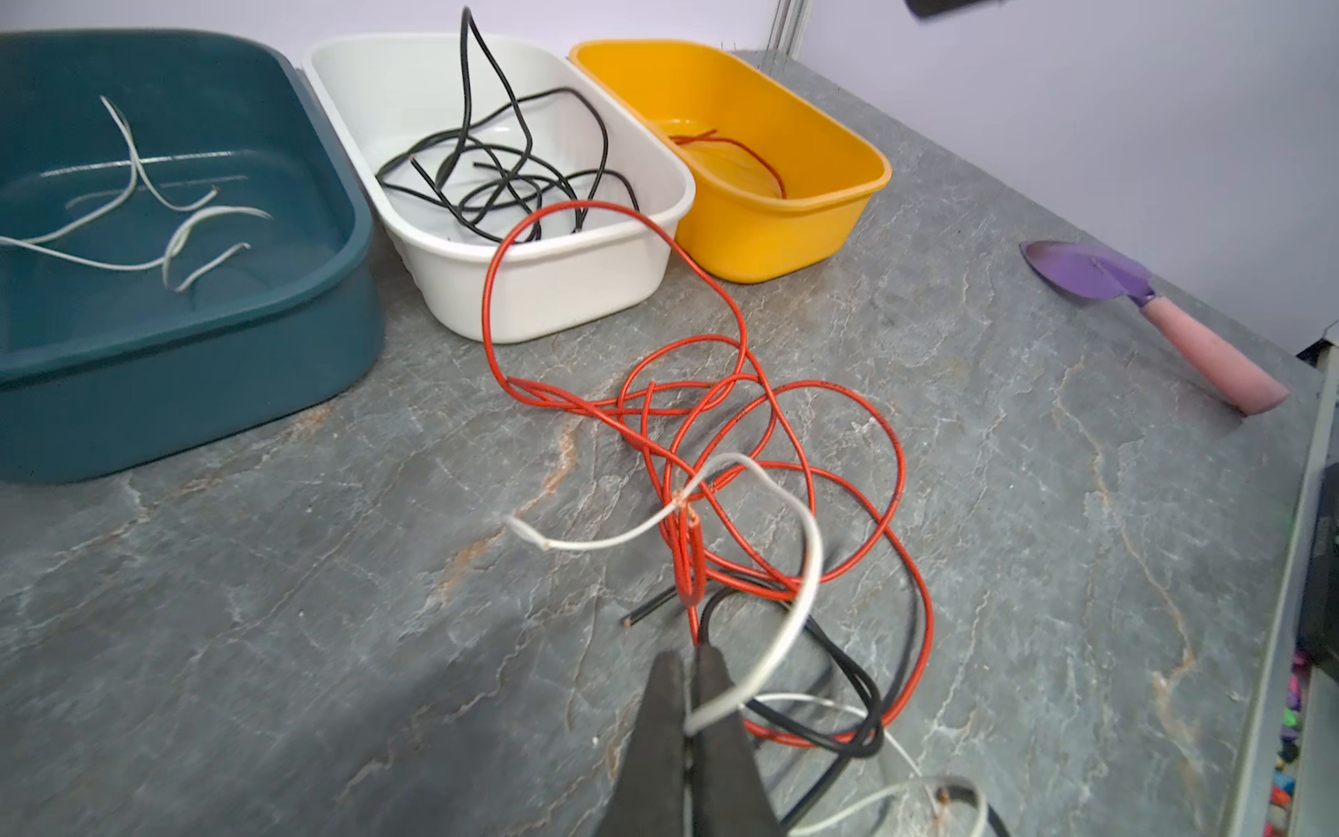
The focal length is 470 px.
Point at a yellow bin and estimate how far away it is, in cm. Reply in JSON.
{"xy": [750, 234], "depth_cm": 28.9}
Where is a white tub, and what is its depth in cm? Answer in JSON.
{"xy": [383, 79], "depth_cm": 32.3}
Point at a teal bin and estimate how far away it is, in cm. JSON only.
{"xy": [141, 370], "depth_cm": 15.4}
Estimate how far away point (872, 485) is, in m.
0.247
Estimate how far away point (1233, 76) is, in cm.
43.3
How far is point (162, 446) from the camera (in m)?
0.181
